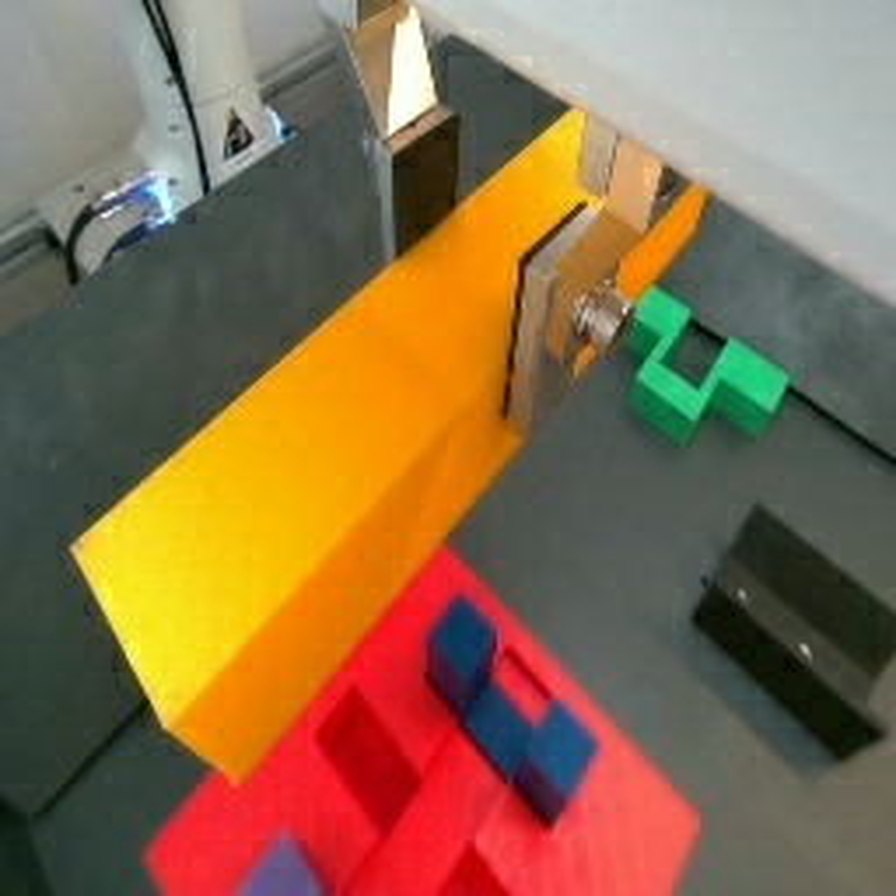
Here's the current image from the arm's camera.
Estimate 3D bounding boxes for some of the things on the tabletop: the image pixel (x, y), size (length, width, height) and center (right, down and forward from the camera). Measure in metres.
green zigzag block: [743, 386], [0.144, 0.102, 0.031], [0.233, -0.045, 0.530] m

